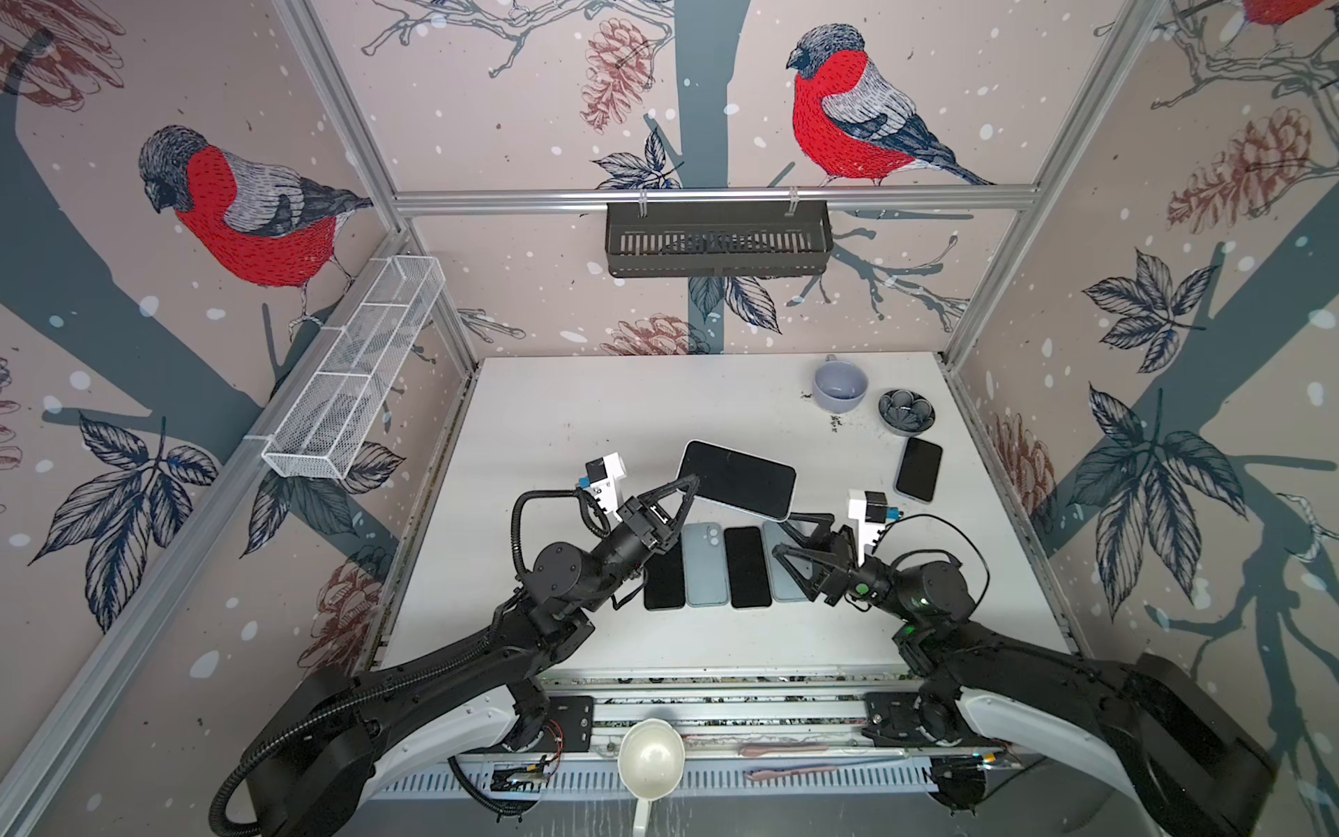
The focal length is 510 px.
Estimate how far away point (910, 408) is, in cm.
110.8
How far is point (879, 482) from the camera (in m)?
1.025
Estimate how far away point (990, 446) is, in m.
1.138
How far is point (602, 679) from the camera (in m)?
0.808
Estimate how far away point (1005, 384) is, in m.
1.112
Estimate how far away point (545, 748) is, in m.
0.721
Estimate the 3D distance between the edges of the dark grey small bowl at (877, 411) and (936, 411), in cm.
11.7
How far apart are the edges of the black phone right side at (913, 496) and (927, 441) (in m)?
0.140
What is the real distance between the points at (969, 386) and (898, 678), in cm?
74.1
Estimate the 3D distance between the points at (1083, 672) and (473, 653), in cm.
60.1
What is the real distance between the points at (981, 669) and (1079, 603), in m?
0.478
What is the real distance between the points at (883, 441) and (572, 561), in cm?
78.0
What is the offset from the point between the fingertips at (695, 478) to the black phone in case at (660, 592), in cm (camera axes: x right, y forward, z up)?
-5.6, 21.3, -22.8
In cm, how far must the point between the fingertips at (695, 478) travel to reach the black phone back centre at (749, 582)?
32.7
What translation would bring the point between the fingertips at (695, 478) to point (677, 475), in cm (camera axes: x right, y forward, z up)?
-2.4, 0.0, 0.4
